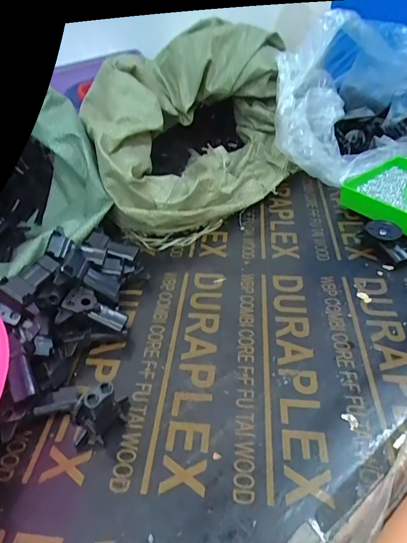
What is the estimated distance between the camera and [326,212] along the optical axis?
0.59m

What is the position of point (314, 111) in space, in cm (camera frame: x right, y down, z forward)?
(17.2, -24.9, 60.2)

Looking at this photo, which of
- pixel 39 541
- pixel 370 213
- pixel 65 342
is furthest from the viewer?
pixel 370 213

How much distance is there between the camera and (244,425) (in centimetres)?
34.4

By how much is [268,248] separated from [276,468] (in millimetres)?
291

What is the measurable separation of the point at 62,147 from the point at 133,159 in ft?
0.29

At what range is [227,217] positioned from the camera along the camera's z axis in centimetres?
58.3

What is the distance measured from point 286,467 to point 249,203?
0.39m

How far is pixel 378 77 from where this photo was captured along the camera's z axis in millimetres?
670

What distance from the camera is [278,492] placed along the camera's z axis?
0.30 metres

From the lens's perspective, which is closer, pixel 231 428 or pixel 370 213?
pixel 231 428

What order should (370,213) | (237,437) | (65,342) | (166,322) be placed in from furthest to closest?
1. (370,213)
2. (166,322)
3. (65,342)
4. (237,437)

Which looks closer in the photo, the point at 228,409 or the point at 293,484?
the point at 293,484

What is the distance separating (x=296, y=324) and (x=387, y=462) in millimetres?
156

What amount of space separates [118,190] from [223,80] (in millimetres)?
298

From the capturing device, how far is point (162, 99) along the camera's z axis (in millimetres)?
660

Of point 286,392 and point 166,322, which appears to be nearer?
point 286,392

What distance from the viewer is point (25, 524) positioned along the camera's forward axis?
29.2 cm

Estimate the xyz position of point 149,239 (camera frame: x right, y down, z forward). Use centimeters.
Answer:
(-7.7, -4.6, 55.5)

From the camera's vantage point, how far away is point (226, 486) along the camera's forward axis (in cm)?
30.7

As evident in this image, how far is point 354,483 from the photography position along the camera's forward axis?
11.96 inches

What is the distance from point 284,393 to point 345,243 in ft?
0.85

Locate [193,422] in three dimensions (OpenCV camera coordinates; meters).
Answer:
(-0.009, 0.135, 0.349)
